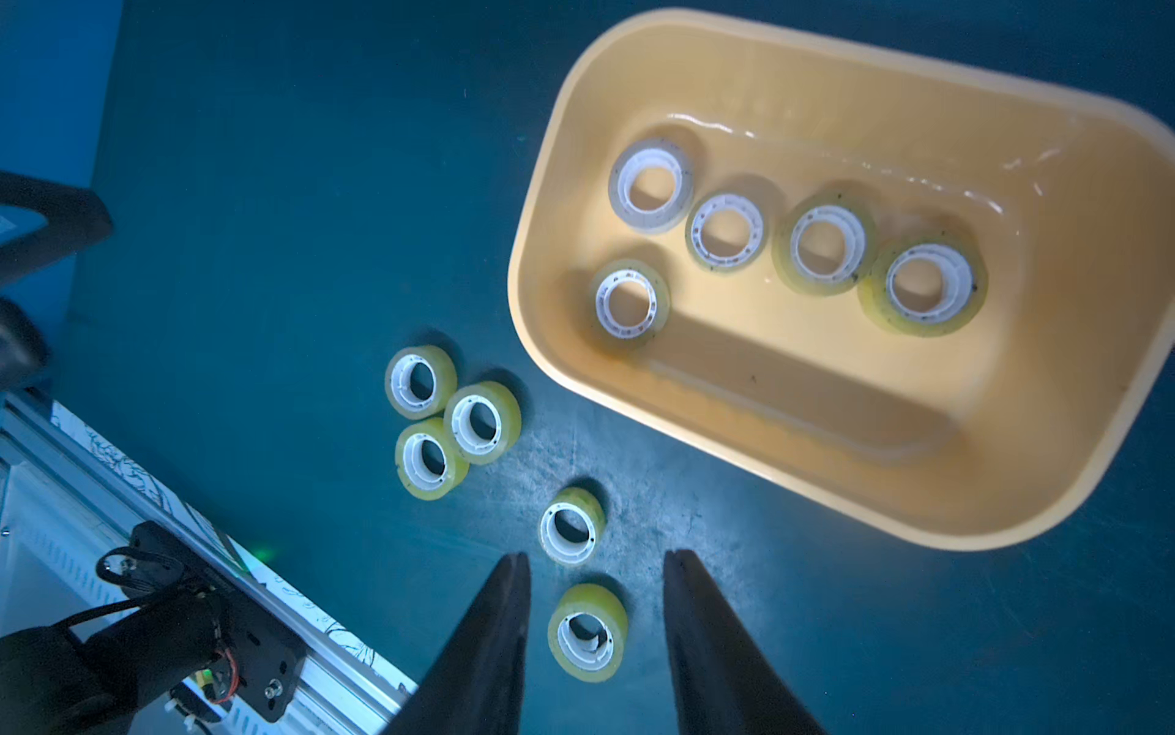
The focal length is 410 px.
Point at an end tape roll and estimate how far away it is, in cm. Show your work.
Location: (422, 481)
Endpoints: (408, 426), (447, 493)
Apparent span = sqrt((447 - 408)^2 + (493 - 426)^2) = 78 px
Actual span ≈ 5.0 cm
Depth = focal length * actual span / apparent span = 410 * 5.0 / 78 = 26.3 cm
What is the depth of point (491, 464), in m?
0.285
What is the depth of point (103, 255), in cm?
37.8
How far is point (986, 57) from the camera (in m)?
0.204
